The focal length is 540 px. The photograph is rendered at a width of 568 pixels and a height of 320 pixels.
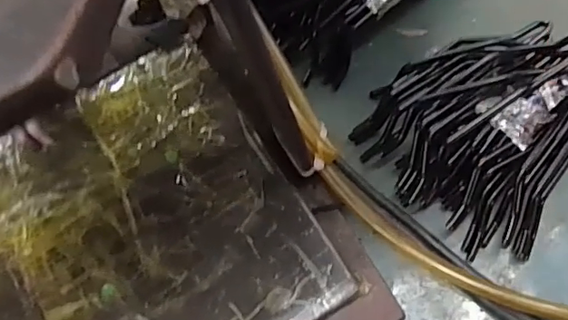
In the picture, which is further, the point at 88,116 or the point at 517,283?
the point at 88,116

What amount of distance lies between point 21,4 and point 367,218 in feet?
1.21

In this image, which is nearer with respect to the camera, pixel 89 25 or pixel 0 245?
pixel 89 25

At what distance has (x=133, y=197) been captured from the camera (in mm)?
476

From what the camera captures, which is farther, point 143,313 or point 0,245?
point 0,245

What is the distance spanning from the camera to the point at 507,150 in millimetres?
402

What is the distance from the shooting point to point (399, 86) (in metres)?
0.46

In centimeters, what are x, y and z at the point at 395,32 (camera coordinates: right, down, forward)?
(11.1, -12.6, 51.2)

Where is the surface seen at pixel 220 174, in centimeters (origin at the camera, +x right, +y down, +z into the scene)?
(-4.8, 1.1, 46.8)

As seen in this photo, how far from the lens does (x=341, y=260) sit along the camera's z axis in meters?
0.43

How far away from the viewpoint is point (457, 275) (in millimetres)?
421

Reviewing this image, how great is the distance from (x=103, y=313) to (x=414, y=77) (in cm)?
30.9

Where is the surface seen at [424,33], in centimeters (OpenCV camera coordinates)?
(13.9, -12.5, 50.6)

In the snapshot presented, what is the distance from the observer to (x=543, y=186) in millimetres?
390

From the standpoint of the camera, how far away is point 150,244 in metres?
0.46

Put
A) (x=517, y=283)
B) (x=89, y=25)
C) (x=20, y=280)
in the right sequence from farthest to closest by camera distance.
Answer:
(x=20, y=280) > (x=517, y=283) > (x=89, y=25)

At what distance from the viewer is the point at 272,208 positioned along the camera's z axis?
0.45 metres

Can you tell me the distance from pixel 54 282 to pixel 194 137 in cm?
15.3

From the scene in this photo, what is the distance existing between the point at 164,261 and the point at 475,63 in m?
0.30

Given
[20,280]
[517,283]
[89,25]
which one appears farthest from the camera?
[20,280]

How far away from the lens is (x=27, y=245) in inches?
18.86

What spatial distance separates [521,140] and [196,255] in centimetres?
27.1

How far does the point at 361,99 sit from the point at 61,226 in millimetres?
276
